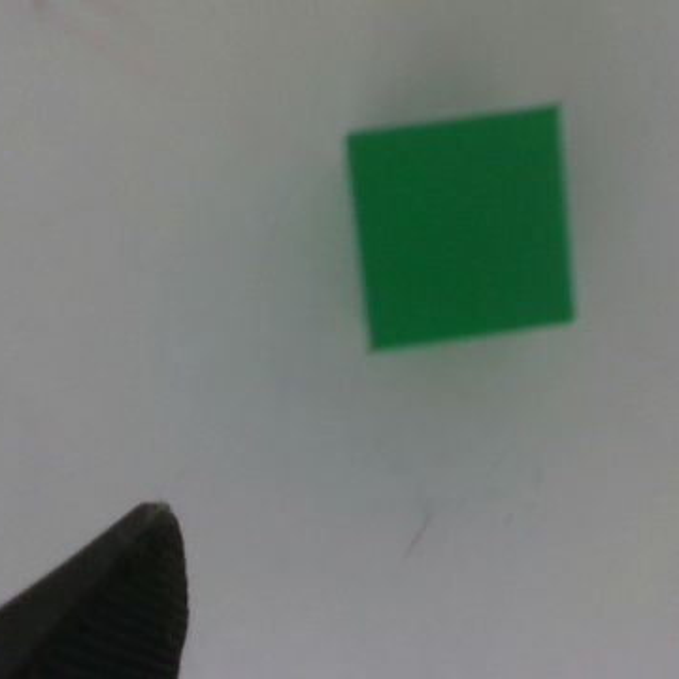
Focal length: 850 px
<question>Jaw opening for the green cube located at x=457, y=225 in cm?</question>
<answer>5 centimetres</answer>
